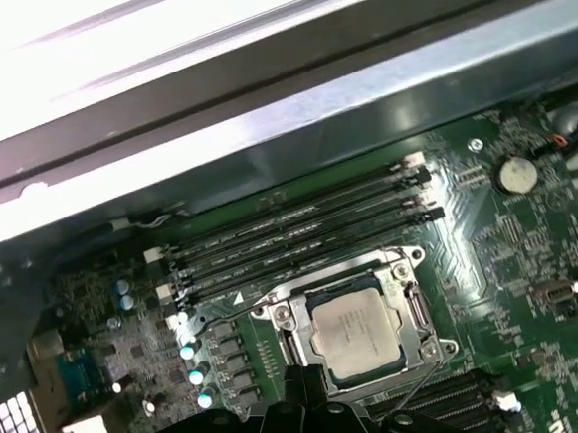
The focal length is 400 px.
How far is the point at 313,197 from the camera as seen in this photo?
0.224m

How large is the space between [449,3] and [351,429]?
0.101 meters

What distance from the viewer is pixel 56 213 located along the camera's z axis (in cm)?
7.6

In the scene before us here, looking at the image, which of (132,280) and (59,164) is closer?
(59,164)

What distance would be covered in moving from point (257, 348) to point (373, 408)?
7.4 centimetres

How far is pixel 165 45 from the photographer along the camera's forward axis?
0.245 meters

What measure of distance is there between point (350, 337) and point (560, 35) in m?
0.173

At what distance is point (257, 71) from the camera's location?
0.244ft

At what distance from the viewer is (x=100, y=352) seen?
0.224 meters

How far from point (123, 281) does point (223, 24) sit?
16.7cm

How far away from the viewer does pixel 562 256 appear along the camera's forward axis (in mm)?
224

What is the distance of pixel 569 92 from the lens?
24.2 cm

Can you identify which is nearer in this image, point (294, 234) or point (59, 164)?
point (59, 164)

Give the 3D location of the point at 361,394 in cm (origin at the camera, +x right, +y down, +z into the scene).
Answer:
(4.1, 10.1, 22.0)

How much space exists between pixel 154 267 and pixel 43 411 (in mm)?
91

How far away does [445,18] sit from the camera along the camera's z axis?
0.246 feet

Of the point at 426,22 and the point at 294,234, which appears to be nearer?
the point at 426,22

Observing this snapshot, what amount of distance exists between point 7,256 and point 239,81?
0.135 m

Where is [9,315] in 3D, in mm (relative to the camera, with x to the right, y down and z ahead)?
(-117, 42, 160)

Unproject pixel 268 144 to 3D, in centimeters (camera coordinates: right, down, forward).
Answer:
(-0.4, -1.4, 7.8)

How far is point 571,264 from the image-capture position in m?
0.223
